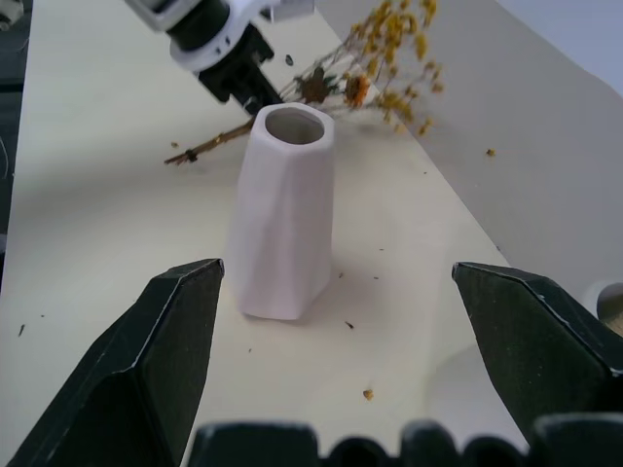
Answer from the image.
* **the cone vase est. width:** 5.6 cm
